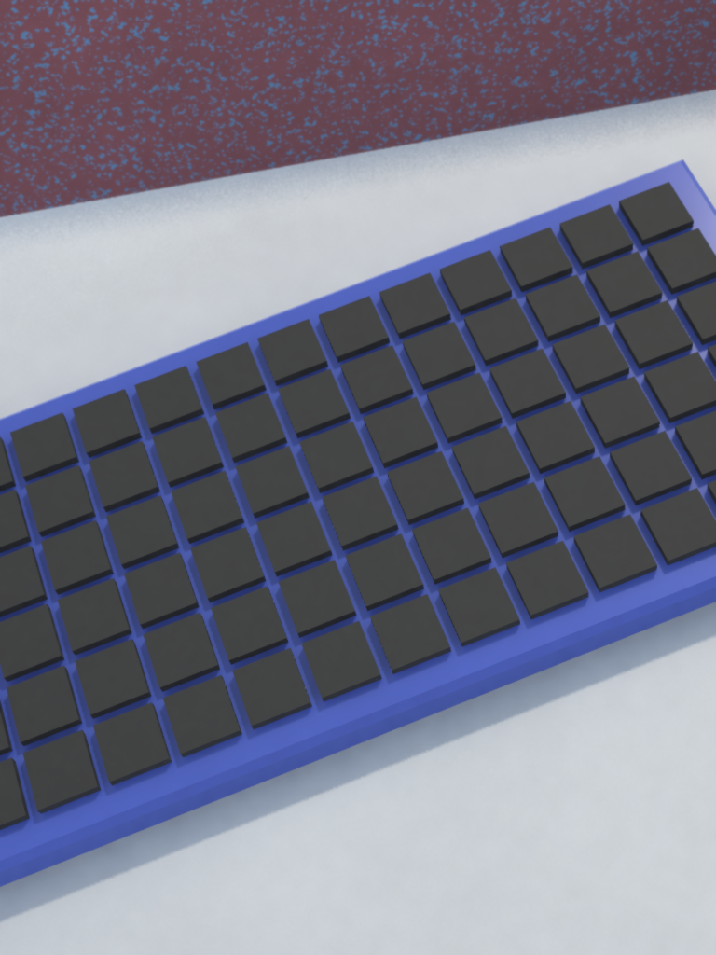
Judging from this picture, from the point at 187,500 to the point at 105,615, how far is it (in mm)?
39

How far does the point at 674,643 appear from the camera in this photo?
0.379 metres

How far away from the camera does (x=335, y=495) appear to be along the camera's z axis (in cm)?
39.4

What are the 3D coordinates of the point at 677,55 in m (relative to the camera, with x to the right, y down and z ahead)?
(0.135, -0.179, 0.617)

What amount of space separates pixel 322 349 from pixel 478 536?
7.8 cm

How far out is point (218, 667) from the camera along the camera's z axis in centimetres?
37.6

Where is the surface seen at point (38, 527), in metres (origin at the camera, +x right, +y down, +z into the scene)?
(-0.088, 0.014, 0.401)

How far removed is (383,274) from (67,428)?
4.04 inches

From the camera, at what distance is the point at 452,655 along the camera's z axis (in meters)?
0.371

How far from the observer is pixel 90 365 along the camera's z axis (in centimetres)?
44.6

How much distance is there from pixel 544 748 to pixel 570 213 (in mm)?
161

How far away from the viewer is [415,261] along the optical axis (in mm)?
433

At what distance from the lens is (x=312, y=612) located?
37.8cm

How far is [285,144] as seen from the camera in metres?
0.637

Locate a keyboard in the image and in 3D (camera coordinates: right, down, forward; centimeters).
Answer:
[354, 515], at (-0.1, 1.0, 39.0)

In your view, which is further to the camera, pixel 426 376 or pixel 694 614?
pixel 426 376

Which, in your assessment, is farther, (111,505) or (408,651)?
(111,505)

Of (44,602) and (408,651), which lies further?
(44,602)
